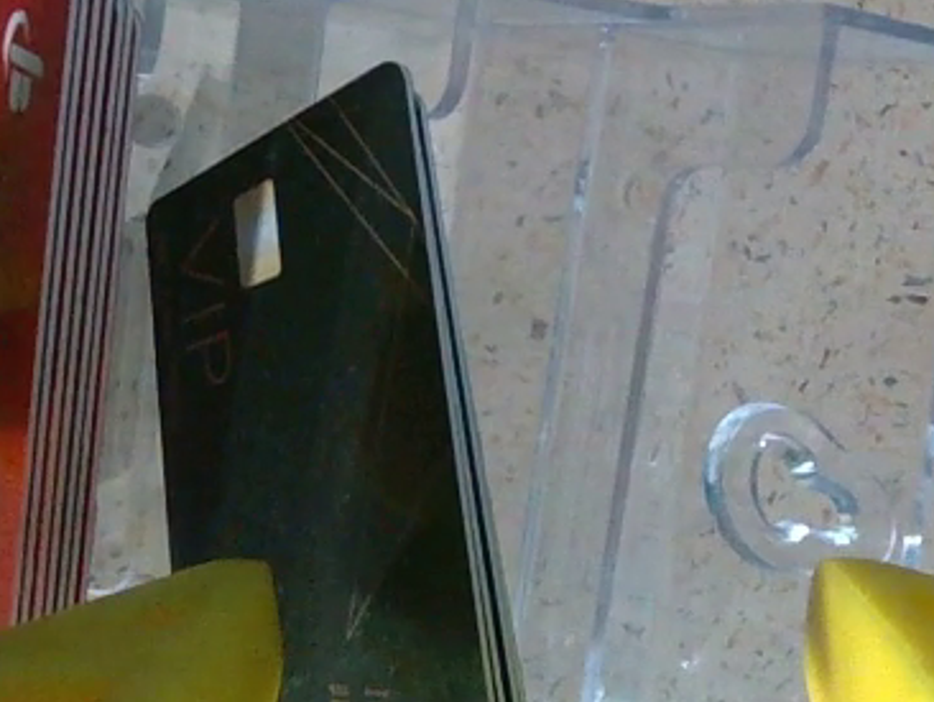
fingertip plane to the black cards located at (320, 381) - 0.018 m.
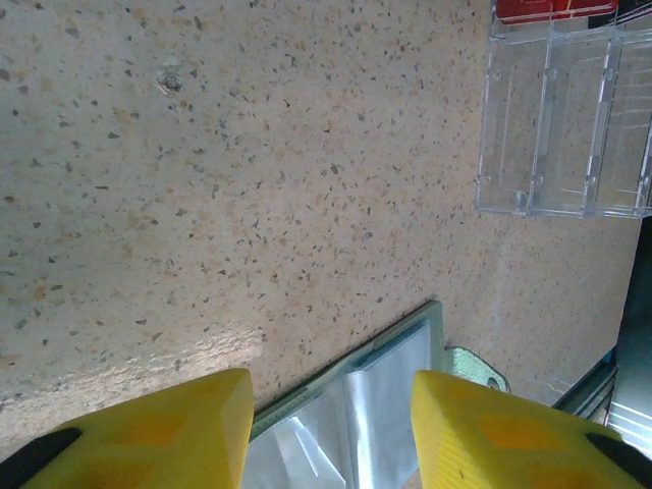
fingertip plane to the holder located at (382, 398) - 0.076 m.
